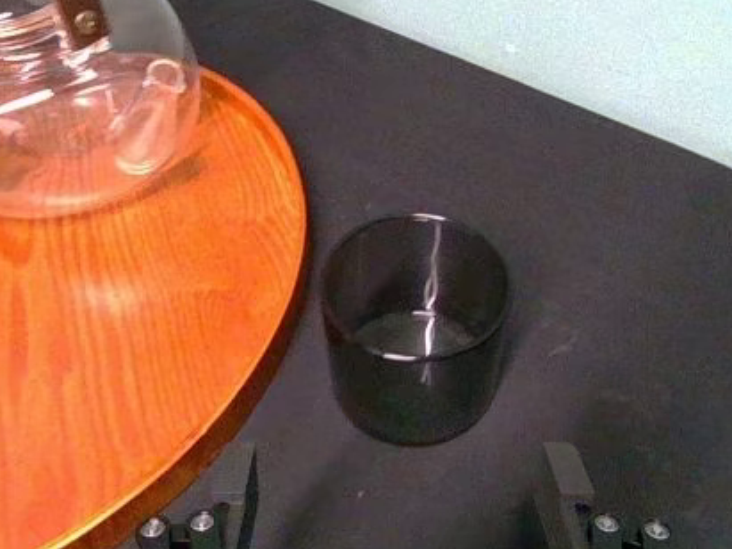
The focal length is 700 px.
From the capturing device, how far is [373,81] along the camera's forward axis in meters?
0.416

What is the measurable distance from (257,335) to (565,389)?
126 millimetres

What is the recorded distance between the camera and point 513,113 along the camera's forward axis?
38.9cm

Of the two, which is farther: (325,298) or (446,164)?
(446,164)

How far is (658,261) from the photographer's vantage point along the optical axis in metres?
0.314

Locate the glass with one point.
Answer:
[415,328]

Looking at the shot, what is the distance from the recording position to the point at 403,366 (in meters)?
0.221

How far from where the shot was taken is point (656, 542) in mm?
148

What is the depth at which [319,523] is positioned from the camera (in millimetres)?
243

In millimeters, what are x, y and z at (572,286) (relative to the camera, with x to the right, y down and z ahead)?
(91, 5, 307)

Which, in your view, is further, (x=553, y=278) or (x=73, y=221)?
(x=73, y=221)

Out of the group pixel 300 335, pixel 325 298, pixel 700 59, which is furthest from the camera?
pixel 700 59

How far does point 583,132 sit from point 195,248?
21.3 cm

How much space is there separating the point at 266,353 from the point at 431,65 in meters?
0.233

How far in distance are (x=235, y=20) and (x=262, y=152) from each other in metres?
0.154

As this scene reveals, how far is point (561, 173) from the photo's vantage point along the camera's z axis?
0.355m

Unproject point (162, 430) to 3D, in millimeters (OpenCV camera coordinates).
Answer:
(-76, 59, 266)

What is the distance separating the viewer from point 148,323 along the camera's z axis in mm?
301
